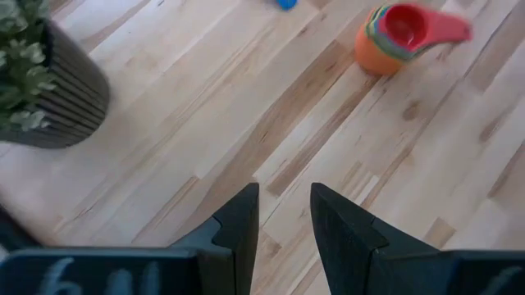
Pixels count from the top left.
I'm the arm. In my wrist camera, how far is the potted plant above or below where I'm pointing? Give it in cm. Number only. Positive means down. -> -4
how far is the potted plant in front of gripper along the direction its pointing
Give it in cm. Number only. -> 10
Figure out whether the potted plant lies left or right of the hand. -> left
